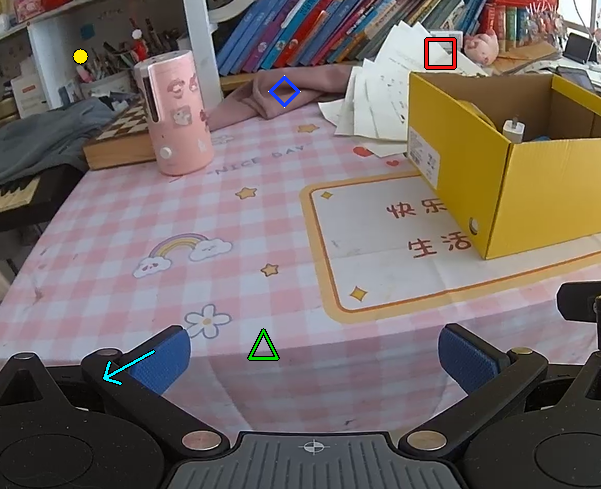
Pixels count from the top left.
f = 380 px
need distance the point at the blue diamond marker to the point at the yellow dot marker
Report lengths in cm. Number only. 65.6
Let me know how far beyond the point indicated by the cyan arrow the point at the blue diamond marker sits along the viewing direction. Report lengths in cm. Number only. 59.7
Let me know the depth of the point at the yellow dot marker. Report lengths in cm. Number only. 85.2
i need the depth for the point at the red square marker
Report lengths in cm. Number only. 69.6
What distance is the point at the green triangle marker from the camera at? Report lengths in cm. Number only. 28.5
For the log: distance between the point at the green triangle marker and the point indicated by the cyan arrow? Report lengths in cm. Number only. 21.0
